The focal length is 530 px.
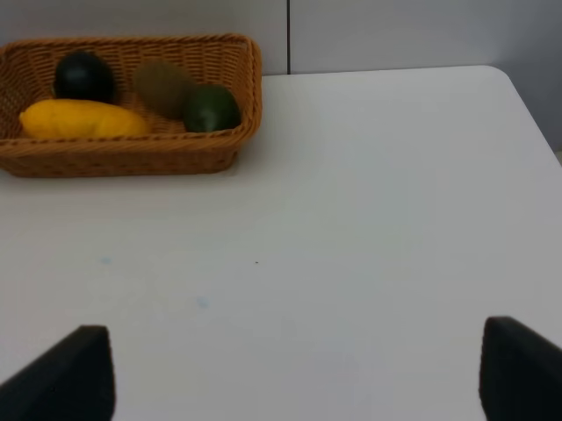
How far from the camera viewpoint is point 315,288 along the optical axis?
418mm

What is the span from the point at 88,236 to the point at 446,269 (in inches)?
11.99

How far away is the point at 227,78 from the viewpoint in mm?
605

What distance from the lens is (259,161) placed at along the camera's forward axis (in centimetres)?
52.9

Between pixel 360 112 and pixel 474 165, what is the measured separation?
136 millimetres

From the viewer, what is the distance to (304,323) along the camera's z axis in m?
0.396

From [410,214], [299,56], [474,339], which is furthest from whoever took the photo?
[299,56]

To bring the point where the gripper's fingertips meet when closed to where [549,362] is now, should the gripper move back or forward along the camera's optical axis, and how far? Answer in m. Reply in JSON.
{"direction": "back", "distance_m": 0.022}

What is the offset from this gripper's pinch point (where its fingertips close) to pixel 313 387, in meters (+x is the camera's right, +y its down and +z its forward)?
(0.017, 0.087, 0.241)

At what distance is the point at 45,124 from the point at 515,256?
1.395ft

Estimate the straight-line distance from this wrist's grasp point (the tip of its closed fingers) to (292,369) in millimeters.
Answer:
263

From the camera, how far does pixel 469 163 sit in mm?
514

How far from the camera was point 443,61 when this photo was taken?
63.6 centimetres

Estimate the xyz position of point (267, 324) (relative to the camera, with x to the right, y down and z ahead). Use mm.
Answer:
(-10, 83, 397)

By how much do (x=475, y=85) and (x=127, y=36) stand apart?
40.1 cm

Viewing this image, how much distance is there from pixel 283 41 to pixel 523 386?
0.561 meters

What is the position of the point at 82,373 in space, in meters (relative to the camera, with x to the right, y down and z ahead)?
(-0.042, 0.034, 0.113)

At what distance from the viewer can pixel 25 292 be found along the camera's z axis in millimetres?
425

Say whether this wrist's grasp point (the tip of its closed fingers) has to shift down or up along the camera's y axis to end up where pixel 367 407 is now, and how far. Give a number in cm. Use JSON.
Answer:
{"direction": "down", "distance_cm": 9.7}

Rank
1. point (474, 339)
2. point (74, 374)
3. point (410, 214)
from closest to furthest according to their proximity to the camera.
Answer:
point (74, 374) → point (474, 339) → point (410, 214)

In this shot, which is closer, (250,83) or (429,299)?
(429,299)

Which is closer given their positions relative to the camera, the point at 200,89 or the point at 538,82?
the point at 200,89

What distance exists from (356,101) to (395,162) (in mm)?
111

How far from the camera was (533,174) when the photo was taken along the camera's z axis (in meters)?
0.500

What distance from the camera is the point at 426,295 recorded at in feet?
1.344

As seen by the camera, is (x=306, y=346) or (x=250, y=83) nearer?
(x=306, y=346)

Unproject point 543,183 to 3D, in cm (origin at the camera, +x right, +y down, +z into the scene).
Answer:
(24.2, -2.8, 49.1)
